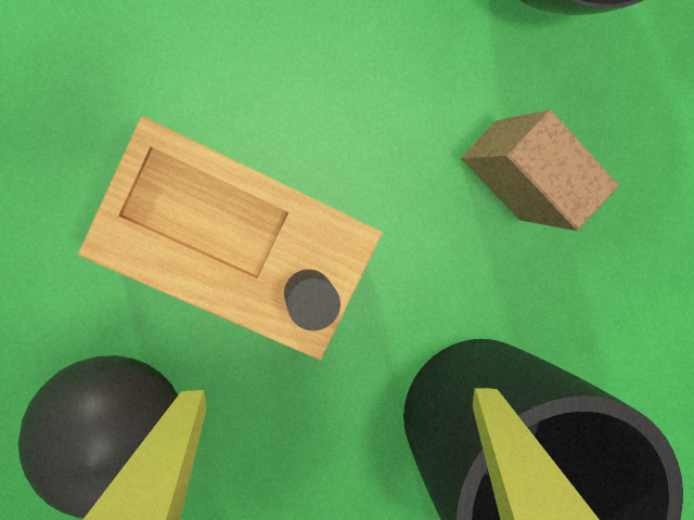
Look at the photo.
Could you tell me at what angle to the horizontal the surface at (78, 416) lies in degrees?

roughly 37°

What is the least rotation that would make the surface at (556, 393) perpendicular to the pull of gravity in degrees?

roughly 89°

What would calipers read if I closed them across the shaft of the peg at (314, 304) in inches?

roughly 0.6 inches

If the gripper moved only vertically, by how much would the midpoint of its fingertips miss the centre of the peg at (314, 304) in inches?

roughly 0.3 inches

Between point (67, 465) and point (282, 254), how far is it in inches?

roughly 3.8 inches

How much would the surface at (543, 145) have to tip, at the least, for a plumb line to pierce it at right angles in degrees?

roughly 0°

